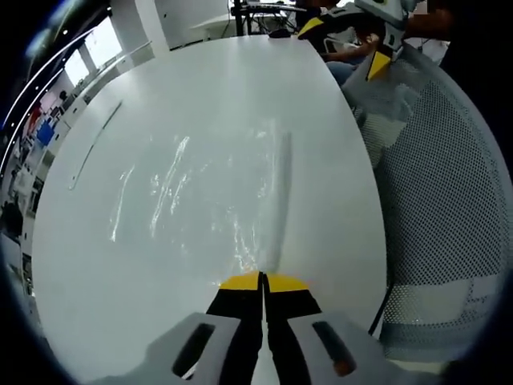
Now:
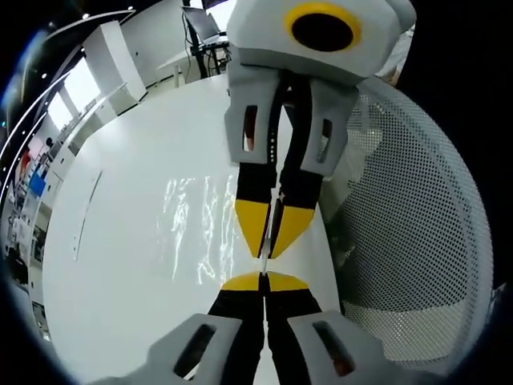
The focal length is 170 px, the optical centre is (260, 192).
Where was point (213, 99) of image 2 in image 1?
[254, 49]
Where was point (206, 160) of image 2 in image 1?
[248, 88]
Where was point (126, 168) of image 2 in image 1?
[151, 96]
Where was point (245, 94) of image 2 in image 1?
moved
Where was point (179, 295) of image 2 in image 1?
[195, 216]
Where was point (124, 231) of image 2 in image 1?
[138, 148]
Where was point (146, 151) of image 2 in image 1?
[177, 82]
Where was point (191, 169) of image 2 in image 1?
[231, 94]
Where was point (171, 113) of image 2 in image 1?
[208, 56]
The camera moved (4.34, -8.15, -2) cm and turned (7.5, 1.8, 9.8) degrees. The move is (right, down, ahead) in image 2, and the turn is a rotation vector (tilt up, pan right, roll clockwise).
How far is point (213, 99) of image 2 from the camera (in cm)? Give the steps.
Match in image 1: (254, 49)
Lens distortion: too large to triangulate
Estimated depth ~ 44.1 cm
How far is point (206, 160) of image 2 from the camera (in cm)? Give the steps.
Match in image 1: (248, 88)
Lens distortion: too large to triangulate
Estimated depth ~ 30.1 cm
